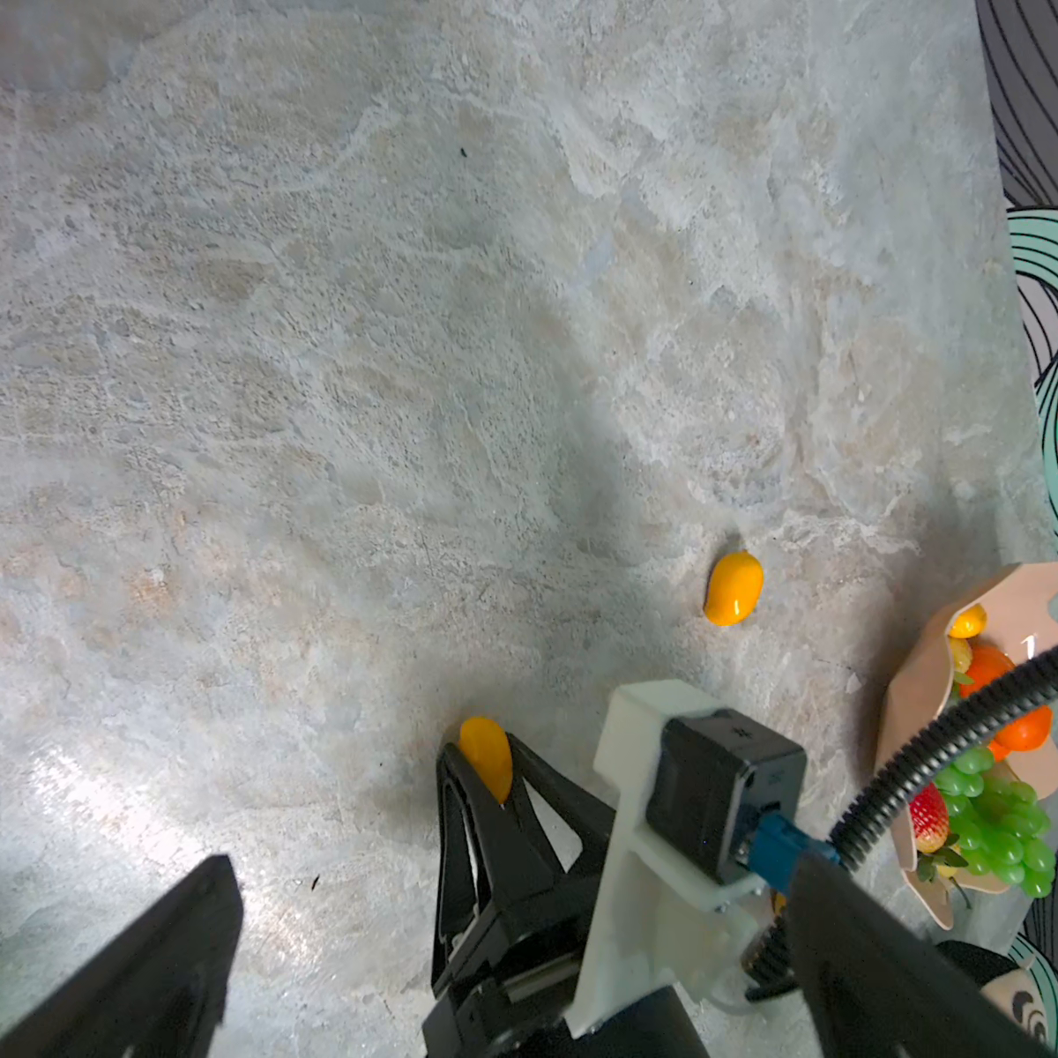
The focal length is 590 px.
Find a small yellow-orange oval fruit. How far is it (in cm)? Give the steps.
Position in the image: (735, 578)
Endpoints: (725, 625), (743, 552)
Apparent span = sqrt((743 - 725)^2 + (625 - 552)^2) = 75 px
Physical span ≈ 3.9 cm
Distance = focal length * physical span / apparent span = 590 * 3.9 / 75 = 30.7 cm
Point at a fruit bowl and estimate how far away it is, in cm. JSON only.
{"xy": [1017, 592], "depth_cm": 44.5}
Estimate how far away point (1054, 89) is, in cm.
41.5
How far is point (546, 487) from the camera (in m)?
0.27
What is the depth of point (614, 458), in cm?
28.7
